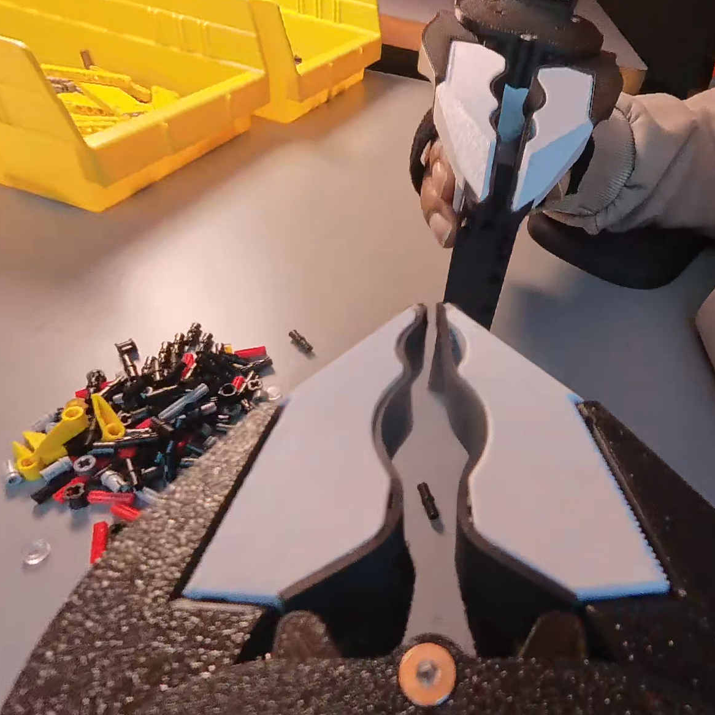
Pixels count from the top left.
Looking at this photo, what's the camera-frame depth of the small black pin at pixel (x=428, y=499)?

The depth is 21.1 centimetres.

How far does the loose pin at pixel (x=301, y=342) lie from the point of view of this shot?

It's about 28.0 centimetres away.

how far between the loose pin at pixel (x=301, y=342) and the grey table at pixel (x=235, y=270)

approx 8.3 centimetres

